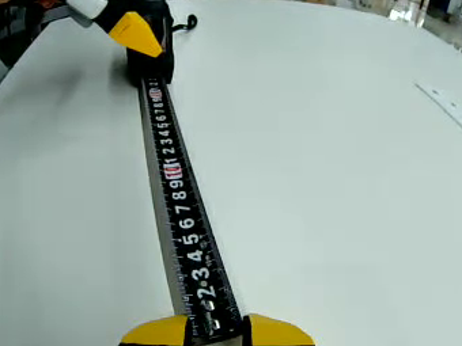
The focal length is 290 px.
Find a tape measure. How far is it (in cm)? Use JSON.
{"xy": [201, 291], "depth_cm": 11.9}
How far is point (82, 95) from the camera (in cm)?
25.6
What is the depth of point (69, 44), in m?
0.363
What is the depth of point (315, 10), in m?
0.579
